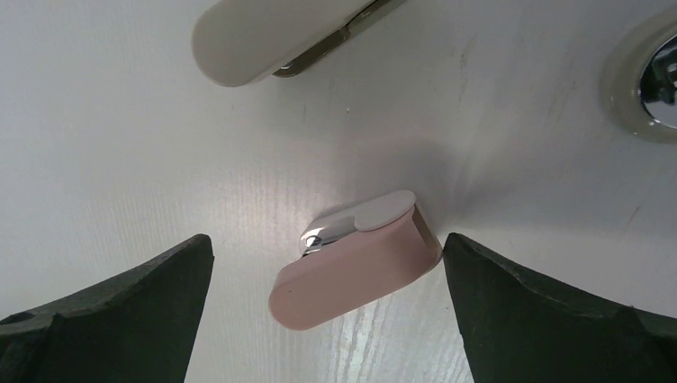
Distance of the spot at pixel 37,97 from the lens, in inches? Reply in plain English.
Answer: The camera is separated from the spot at pixel 37,97 by 8.5 in.
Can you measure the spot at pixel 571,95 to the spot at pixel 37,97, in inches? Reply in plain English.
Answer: From the spot at pixel 571,95 to the spot at pixel 37,97 it is 10.4 in.
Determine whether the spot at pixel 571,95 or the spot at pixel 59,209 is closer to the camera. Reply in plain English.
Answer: In this photo, of the spot at pixel 571,95 and the spot at pixel 59,209, the one closer to the camera is the spot at pixel 571,95.
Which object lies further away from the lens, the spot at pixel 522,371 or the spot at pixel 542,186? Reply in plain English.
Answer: In terms of distance to the camera, between the spot at pixel 522,371 and the spot at pixel 542,186 the larger belongs to the spot at pixel 542,186.
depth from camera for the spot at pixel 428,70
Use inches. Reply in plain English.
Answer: Seen from the camera, the spot at pixel 428,70 lies at a depth of 5.3 in.
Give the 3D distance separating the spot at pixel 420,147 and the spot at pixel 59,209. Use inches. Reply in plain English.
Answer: The vector from the spot at pixel 420,147 to the spot at pixel 59,209 has a length of 9.9 in.
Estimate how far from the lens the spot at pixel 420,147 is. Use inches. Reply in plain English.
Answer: Seen from the camera, the spot at pixel 420,147 lies at a depth of 5.8 in.
